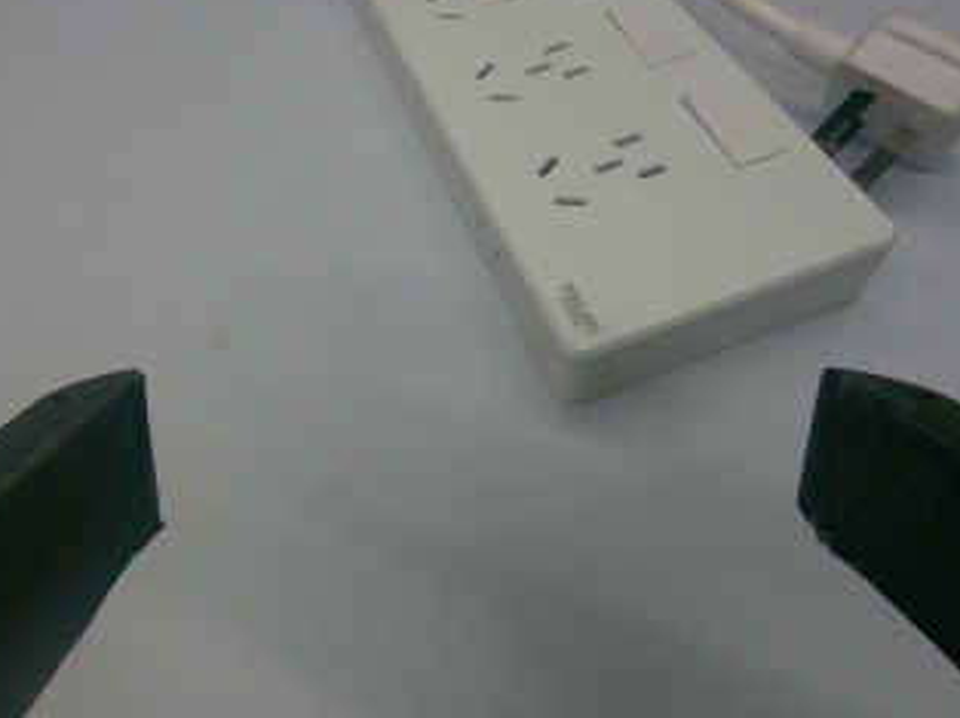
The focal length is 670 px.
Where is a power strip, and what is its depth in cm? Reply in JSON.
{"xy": [673, 228], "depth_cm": 16.3}
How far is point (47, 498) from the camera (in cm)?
6.8
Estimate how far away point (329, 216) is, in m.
0.21
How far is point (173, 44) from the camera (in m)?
0.27
